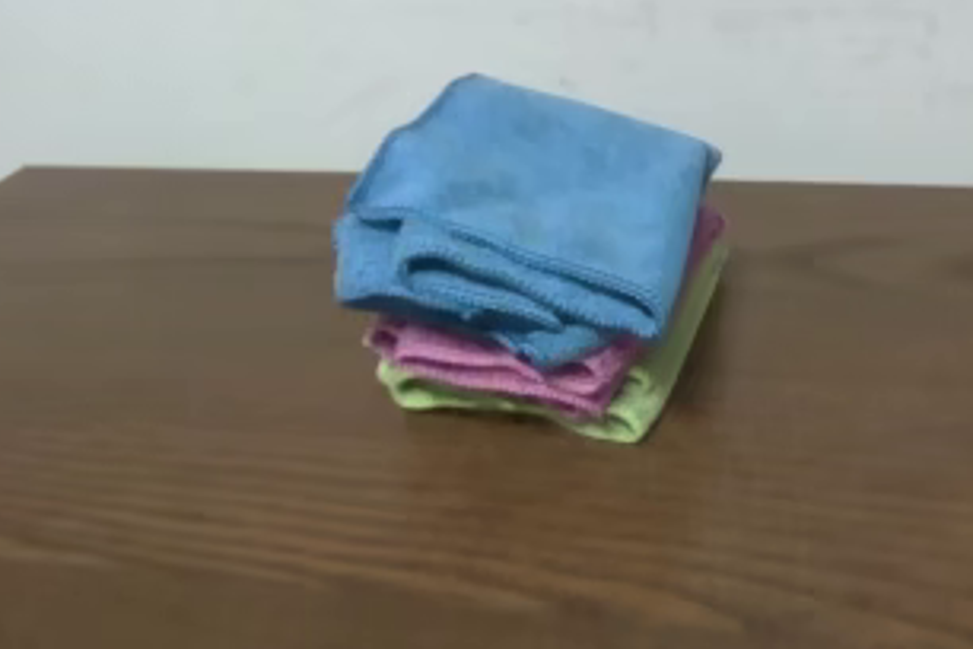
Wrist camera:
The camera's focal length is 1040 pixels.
Does the blue cloth @ (516,227) stretch wider than 0.06 m?
(A) Yes
(B) No
=> A
How far is the green cloth @ (634,408) away from the blue cloth @ (516,227)?
(A) 0.119 m
(B) 0.084 m
=> B
